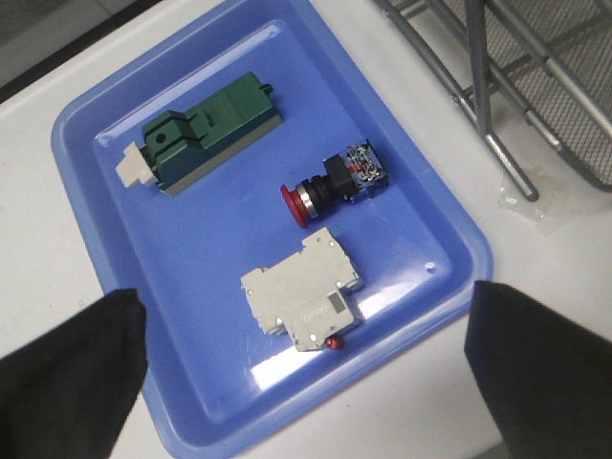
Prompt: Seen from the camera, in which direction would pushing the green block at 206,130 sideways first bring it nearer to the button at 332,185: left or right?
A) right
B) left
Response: A

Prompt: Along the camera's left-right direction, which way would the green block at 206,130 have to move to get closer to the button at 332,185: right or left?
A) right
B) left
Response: A

